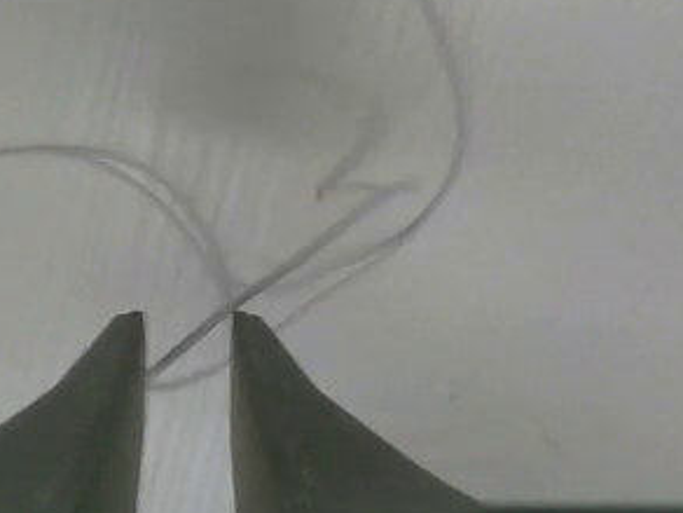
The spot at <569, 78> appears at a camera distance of 20.9 cm.
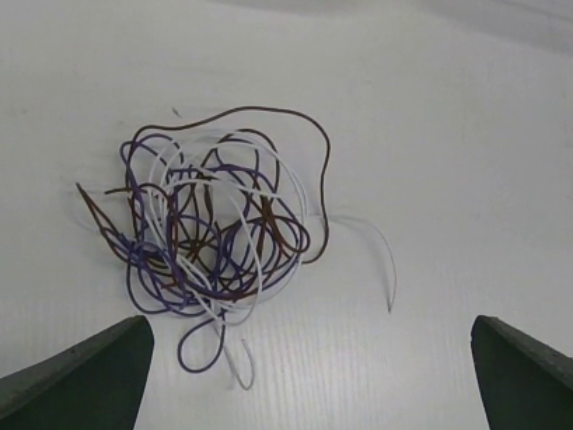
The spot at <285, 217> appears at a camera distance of 32.5 cm.
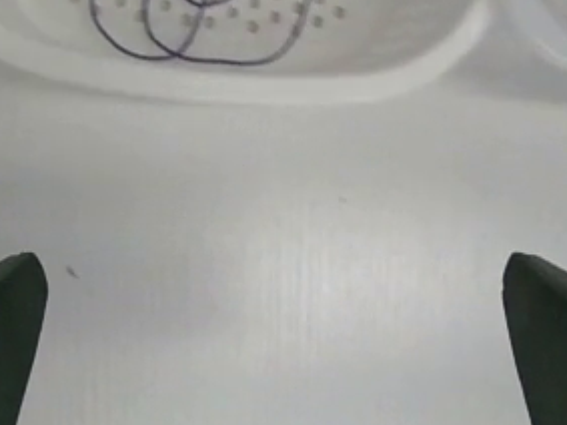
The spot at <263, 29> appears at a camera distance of 38.0 cm.
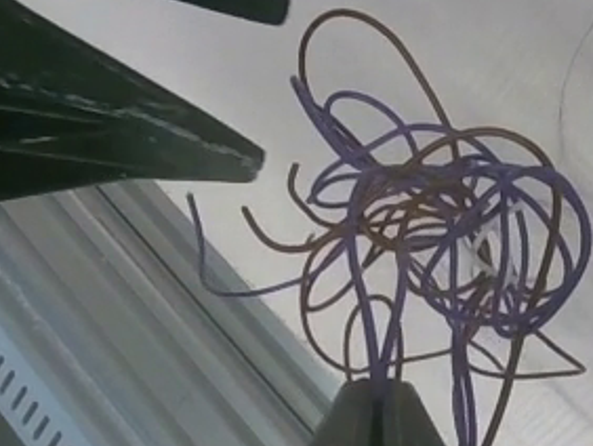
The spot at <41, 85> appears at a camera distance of 15.9 cm.
